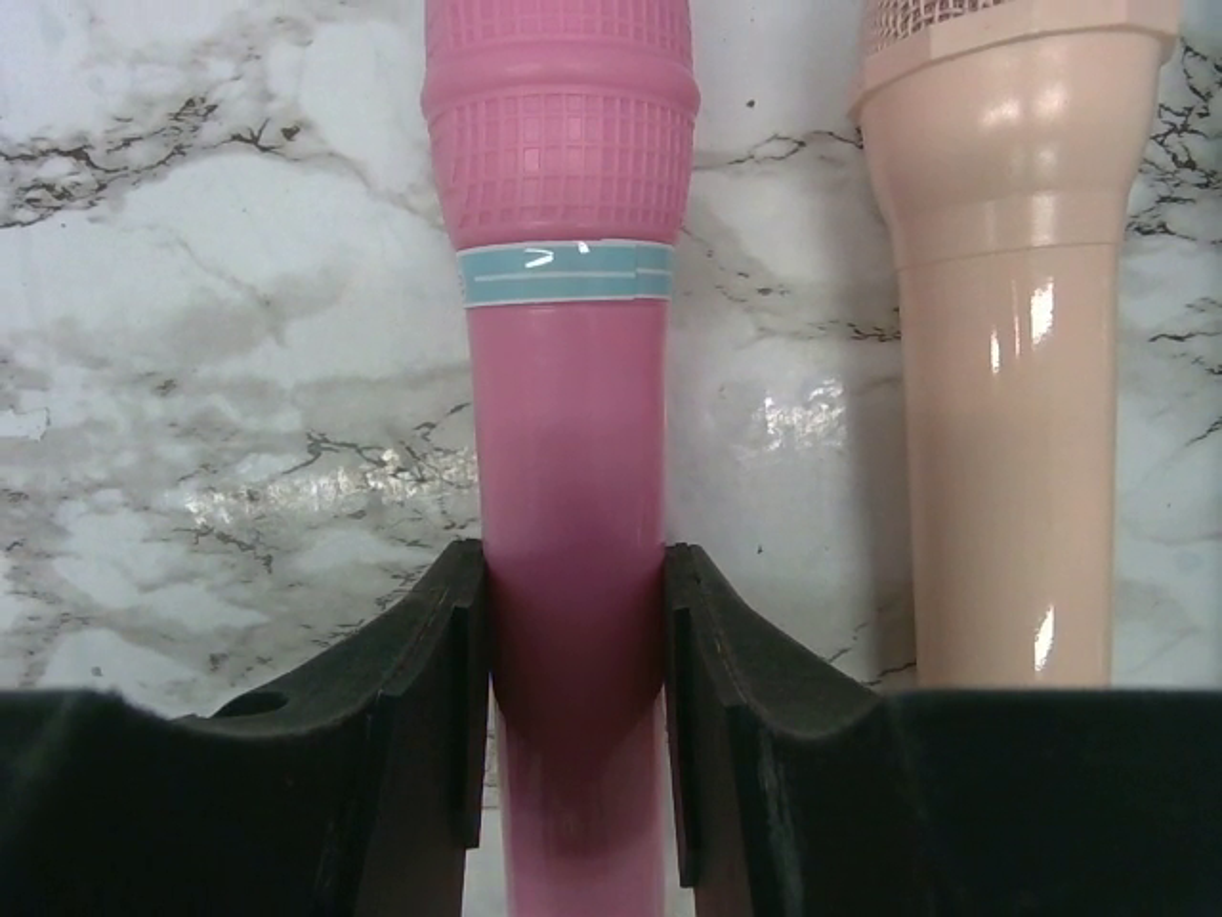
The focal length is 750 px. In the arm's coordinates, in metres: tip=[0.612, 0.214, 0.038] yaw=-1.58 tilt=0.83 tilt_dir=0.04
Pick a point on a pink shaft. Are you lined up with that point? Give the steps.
Pink shaft: pixel (569, 409)
Spot straight below the gripper: (585, 561)
Gap right in the picture ~ 0.002 m
Gap up in the picture ~ 0.029 m
Picture right, in the arm's axes = (cos(yaw), sin(yaw)) = (cos(-1.58), sin(-1.58)) = (-0.009, -1.000)
Picture up, in the arm's axes = (-sin(yaw), cos(yaw)) = (1.000, -0.009)
Move = gap right * picture right + gap up * picture up = 0.002 * (-0.009, -1.000) + 0.029 * (1.000, -0.009) = (0.029, -0.002) m
Goal = tip + move = (0.612, 0.214) + (0.029, -0.002) = (0.641, 0.212) m
Length of the move = sqrt(0.029**2 + (-0.002)**2) = 0.029 m
Lined up (within 0.02 m)? 0.029 >= 0.02, so no
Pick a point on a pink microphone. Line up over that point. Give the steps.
Pink microphone: pixel (562, 104)
Spot straight below the gripper: (585, 561)
Gap right in the picture ~ 0.002 m
Gap up in the picture ~ 0.071 m
Picture right, in the arm's axes = (cos(yaw), sin(yaw)) = (cos(-1.58), sin(-1.58)) = (-0.009, -1.000)
Picture up, in the arm's axes = (-sin(yaw), cos(yaw)) = (1.000, -0.009)
Move = gap right * picture right + gap up * picture up = 0.002 * (-0.009, -1.000) + 0.071 * (1.000, -0.009) = (0.071, -0.003) m
Goal = tip + move = (0.612, 0.214) + (0.071, -0.003) = (0.683, 0.211) m
Length of the move = sqrt(0.071**2 + (-0.003)**2) = 0.071 m
Already lined up (within 0.02 m)? 0.071 >= 0.02, so no
